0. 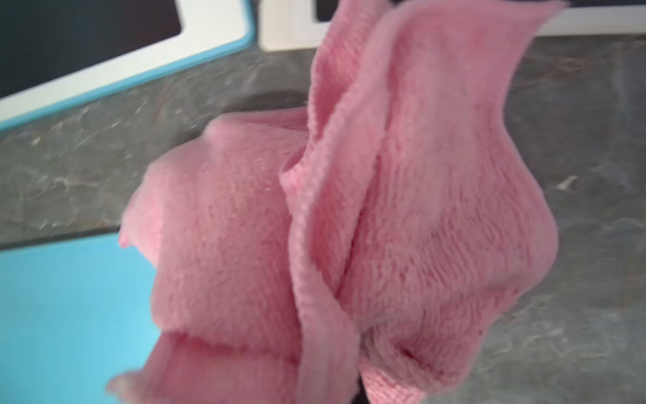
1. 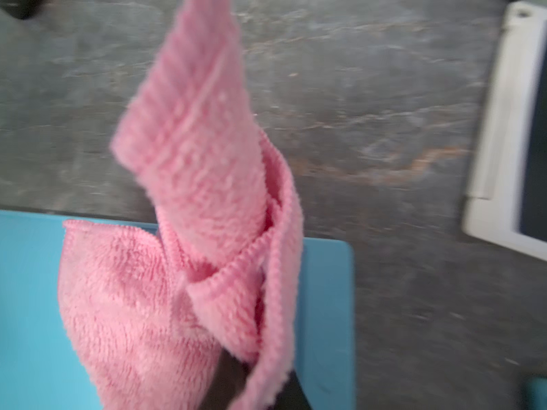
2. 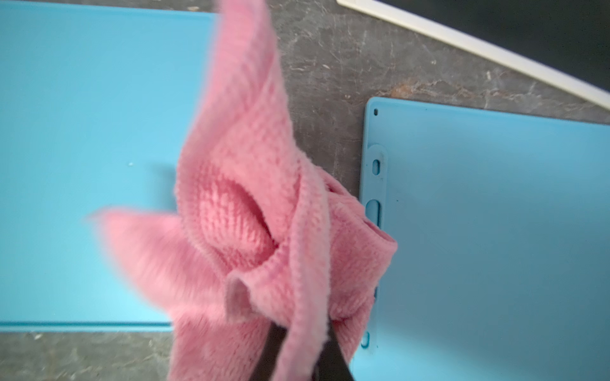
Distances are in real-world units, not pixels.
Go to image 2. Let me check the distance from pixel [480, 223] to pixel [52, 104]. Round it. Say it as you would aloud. twenty-nine centimetres
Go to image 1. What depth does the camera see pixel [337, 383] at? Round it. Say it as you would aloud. twelve centimetres
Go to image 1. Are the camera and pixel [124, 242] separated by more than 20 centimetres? no
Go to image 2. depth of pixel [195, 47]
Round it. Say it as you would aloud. fifteen centimetres
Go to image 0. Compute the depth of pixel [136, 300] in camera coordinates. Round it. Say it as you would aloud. fourteen centimetres
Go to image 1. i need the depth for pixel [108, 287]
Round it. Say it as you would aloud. eleven centimetres
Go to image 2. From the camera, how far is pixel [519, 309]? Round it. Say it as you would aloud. fourteen centimetres
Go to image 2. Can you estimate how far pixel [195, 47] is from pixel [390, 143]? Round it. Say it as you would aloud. fifteen centimetres
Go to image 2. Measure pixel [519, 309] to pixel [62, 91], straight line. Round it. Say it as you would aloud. thirty-three centimetres
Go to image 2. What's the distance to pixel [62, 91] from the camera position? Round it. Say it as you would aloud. fourteen centimetres
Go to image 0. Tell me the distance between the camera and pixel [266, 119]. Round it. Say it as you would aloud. twelve centimetres
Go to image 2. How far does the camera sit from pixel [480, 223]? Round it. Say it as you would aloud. fifteen centimetres
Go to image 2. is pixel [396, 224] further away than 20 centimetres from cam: no
